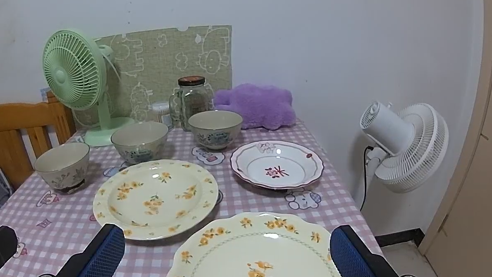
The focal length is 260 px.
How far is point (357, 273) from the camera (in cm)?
7.9
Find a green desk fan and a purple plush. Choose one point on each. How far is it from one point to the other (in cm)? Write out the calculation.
Green desk fan: at (73, 61), depth ≈ 47.4 cm
Purple plush: at (266, 107), depth ≈ 66.2 cm
Gap across the image ≈ 46.0 cm
Depth gap = 66.2 − 47.4 = 18.8 cm
Straight-line distance = √(gap across the image² + depth gap²) = √(46.0² + 18.8²) = 49.7 cm
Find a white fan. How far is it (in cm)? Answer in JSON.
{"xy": [411, 139], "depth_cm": 58.0}
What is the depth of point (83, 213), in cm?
38.8
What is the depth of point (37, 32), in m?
0.61
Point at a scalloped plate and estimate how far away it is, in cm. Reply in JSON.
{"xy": [161, 199], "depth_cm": 42.1}
